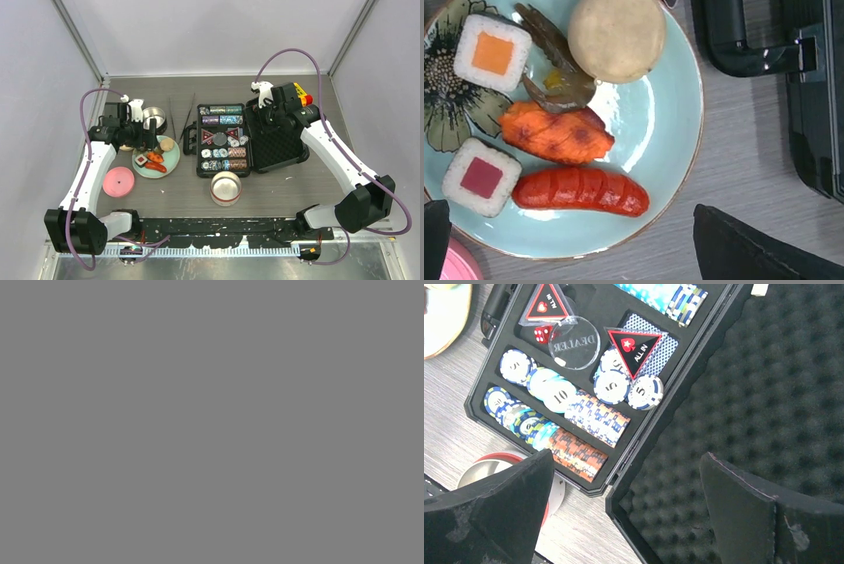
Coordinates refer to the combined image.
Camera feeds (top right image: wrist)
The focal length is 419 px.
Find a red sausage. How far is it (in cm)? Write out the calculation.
Position in the image: (580, 189)
Edges: (516, 185), (648, 194)
Apparent size = √((648 - 516)² + (194 - 185)²) = 132 px
Real size ≈ 9.1 cm
Distance from the camera = focal length × real size / apparent size = 419 × 9.1 / 132 = 28.9 cm
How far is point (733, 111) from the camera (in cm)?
31.1
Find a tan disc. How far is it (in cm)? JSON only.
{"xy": [616, 31], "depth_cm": 24.2}
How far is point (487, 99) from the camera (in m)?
0.28
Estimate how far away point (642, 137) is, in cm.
29.4
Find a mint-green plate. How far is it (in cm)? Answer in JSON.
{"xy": [651, 149], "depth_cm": 29.5}
